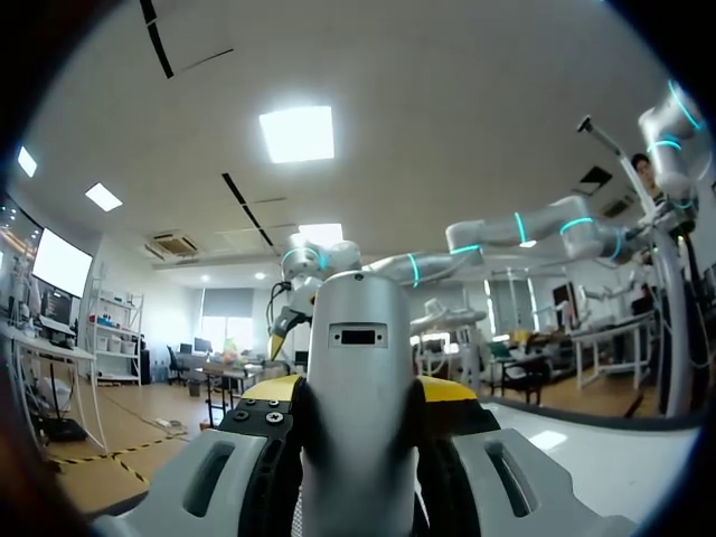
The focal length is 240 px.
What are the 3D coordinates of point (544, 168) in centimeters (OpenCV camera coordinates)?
(213.3, -128.3, 197.4)

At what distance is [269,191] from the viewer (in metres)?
2.407

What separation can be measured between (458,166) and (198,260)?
4566mm

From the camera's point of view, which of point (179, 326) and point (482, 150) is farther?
point (179, 326)

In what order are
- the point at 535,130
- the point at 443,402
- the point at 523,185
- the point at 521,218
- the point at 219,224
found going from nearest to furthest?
the point at 443,402 < the point at 521,218 < the point at 535,130 < the point at 523,185 < the point at 219,224

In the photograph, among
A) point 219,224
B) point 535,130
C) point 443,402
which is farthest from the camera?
point 219,224

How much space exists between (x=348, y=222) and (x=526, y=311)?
13.341ft

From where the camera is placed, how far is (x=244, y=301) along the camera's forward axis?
481.6 cm

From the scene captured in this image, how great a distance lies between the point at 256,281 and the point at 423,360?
3868 millimetres

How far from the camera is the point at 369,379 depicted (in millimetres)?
88

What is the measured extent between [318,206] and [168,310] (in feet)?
14.102

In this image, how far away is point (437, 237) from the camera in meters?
3.643

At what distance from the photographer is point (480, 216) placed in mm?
3033

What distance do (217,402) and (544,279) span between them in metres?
6.889

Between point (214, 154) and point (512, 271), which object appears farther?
point (512, 271)

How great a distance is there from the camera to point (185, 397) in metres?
2.751

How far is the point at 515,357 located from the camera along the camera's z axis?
6.170 feet

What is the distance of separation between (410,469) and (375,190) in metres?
2.709

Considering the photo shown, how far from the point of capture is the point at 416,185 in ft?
8.153

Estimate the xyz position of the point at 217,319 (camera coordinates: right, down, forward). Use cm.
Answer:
(-334.1, 97.5, 463.0)

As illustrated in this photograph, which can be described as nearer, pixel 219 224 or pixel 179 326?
pixel 219 224

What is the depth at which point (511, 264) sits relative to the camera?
431.7cm

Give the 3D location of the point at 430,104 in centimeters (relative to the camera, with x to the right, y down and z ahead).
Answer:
(53.3, -138.2, 147.8)
